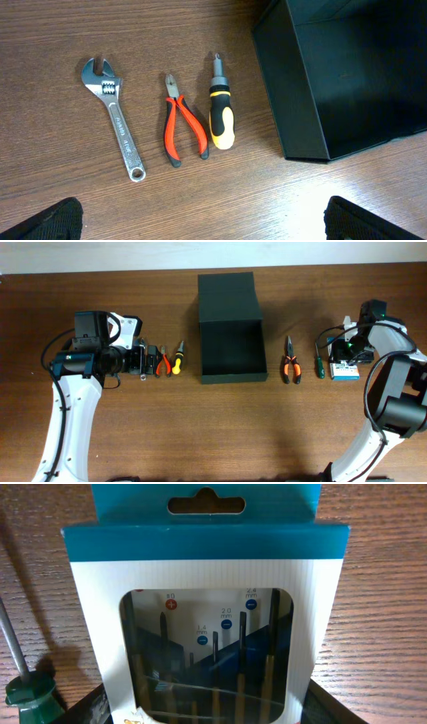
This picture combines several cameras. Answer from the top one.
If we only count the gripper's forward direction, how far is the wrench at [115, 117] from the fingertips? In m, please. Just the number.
0.173
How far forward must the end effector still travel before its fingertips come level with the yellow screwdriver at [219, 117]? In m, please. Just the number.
0.176
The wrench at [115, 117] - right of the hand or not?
no
